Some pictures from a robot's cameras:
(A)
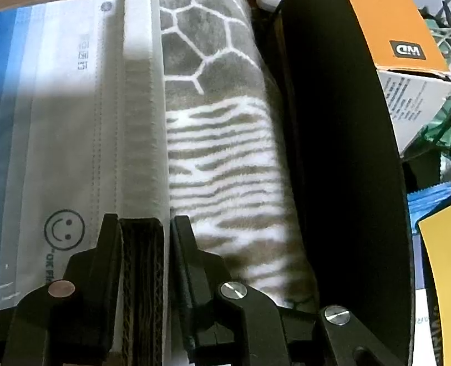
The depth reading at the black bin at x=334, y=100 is 0.15 meters.
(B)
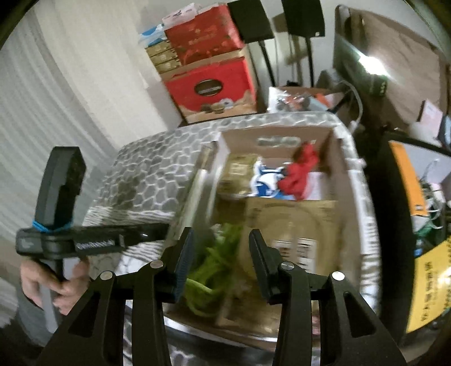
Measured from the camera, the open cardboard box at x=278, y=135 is 0.23 meters away.
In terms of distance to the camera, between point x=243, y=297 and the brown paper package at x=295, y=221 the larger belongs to the brown paper package at x=295, y=221.
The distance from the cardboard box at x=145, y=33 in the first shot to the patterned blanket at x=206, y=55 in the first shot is 0.07 meters.
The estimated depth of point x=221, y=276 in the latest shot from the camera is 0.15 meters.
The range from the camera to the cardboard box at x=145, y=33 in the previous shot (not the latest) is 0.09 meters.
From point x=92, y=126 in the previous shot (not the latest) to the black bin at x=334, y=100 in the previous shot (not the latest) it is 0.11 meters.
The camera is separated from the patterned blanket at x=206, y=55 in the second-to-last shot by 0.16 meters.
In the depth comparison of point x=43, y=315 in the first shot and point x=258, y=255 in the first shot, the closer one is point x=43, y=315 in the first shot.
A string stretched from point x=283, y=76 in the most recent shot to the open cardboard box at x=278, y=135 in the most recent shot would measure 0.93 meters.
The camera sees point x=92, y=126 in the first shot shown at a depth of 0.14 meters.
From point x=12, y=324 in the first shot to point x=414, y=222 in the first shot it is 0.16 meters.
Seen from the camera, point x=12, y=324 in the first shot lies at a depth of 0.06 meters.
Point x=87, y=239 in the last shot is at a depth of 0.10 meters.
